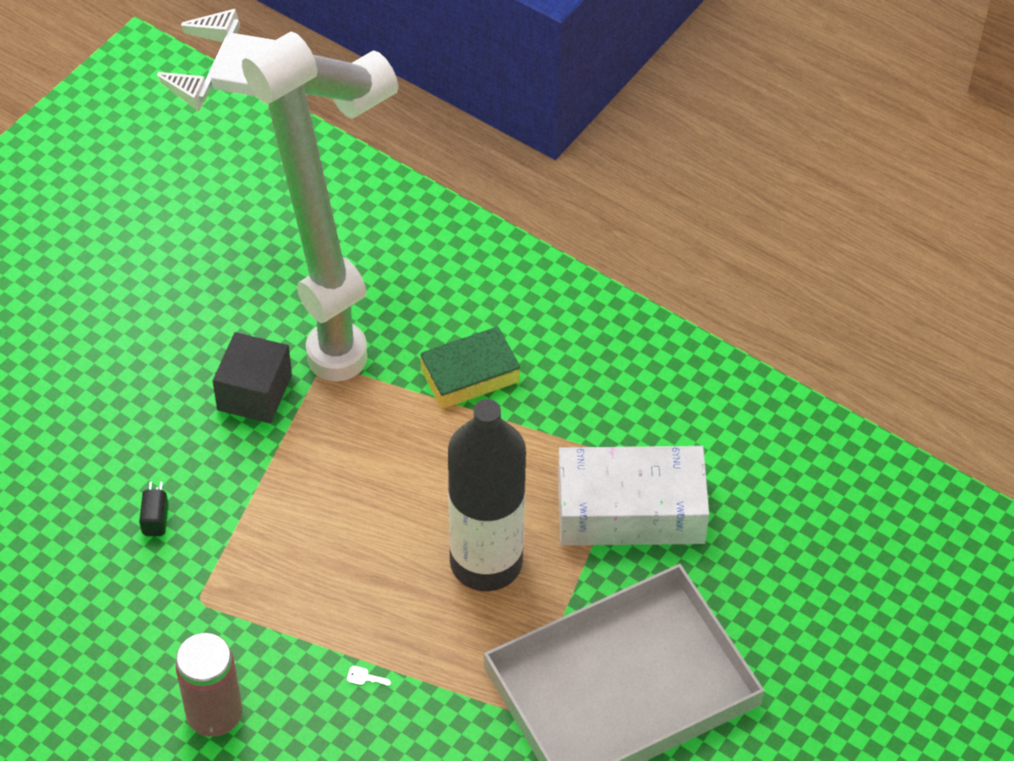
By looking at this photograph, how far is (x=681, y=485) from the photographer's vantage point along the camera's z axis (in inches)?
108.38

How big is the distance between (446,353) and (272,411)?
23.0cm

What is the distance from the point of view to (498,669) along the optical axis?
2.68m

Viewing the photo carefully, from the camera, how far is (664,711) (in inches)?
104.17

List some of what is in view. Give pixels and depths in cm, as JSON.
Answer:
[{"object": "plug", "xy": [154, 511], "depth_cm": 275.6}, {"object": "tray", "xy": [624, 675], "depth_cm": 267.3}]

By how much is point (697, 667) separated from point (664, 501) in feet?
0.66

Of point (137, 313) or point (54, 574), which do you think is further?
point (137, 313)

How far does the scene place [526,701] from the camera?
2.65 m

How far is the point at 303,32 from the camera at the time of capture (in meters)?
4.53

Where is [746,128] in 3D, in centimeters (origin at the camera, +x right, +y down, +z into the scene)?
(45.6, -47.9, 439.3)

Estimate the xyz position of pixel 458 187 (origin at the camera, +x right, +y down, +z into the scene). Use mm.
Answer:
(-91, -360, 4299)

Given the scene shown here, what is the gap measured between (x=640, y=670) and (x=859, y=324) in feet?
5.19

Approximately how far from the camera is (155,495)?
2770mm

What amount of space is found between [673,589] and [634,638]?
0.271 ft

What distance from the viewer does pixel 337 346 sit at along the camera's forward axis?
2.88 metres

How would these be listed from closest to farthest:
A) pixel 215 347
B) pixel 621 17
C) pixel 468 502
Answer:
pixel 468 502, pixel 215 347, pixel 621 17

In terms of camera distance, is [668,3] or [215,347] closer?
[215,347]

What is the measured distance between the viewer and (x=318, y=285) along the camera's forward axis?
279.2 cm
